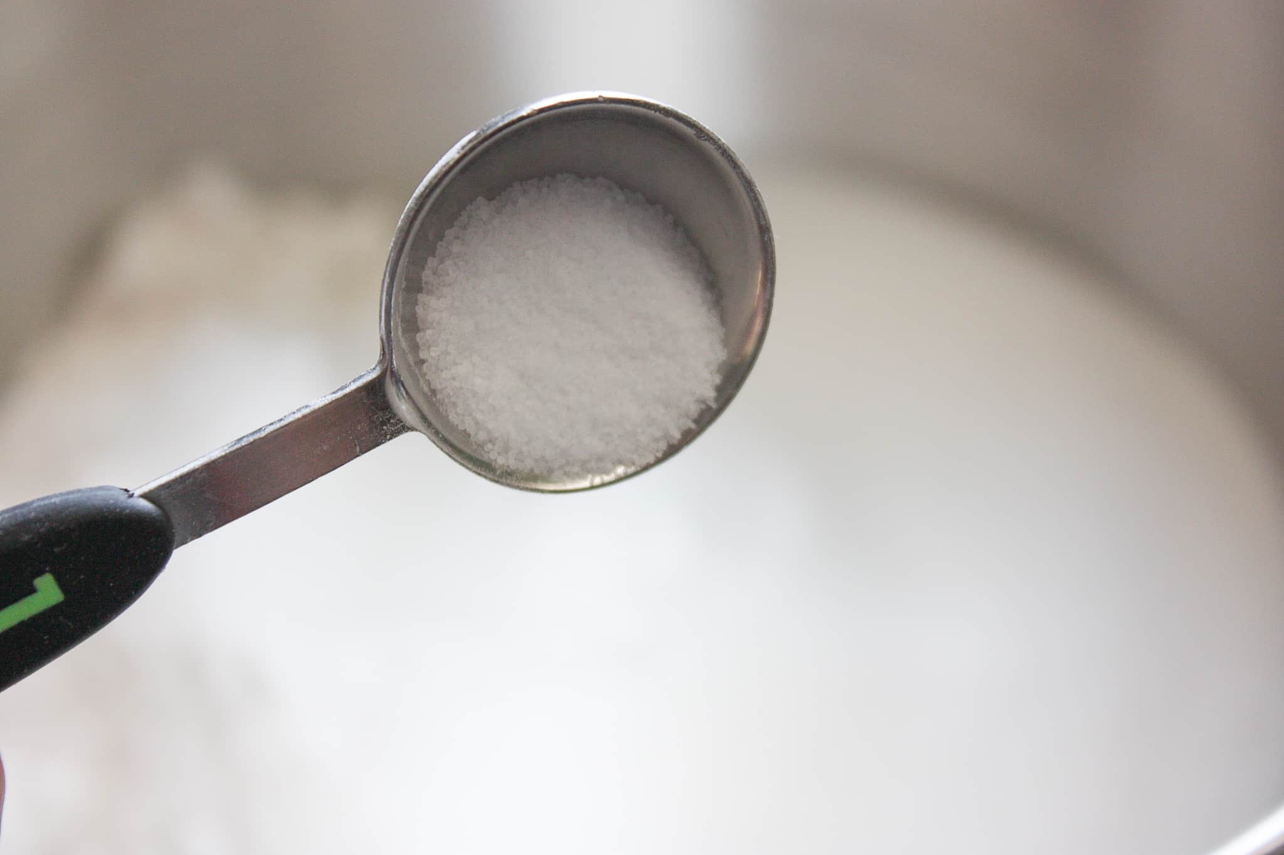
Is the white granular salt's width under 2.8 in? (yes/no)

yes

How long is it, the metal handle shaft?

Somewhere around 1 in.

